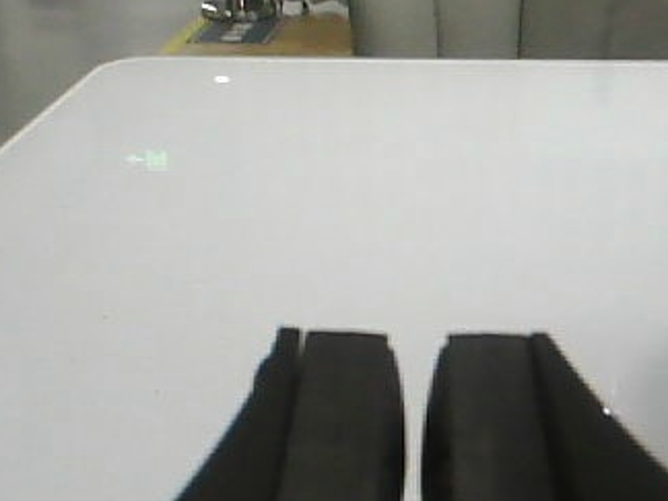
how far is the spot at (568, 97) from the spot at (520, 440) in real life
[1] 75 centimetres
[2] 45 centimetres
1
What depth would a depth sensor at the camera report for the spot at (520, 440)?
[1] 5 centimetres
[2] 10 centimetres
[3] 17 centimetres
2
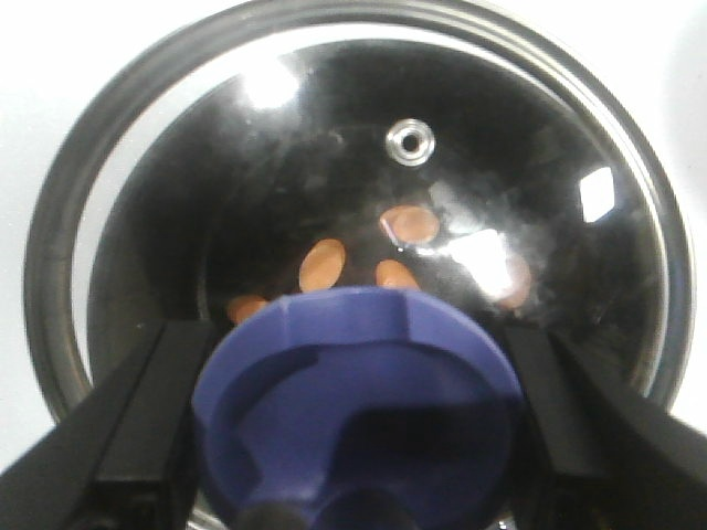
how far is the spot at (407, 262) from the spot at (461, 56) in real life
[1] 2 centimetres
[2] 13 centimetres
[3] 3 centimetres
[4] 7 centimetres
2
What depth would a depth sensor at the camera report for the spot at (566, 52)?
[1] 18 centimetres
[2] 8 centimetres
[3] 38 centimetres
1
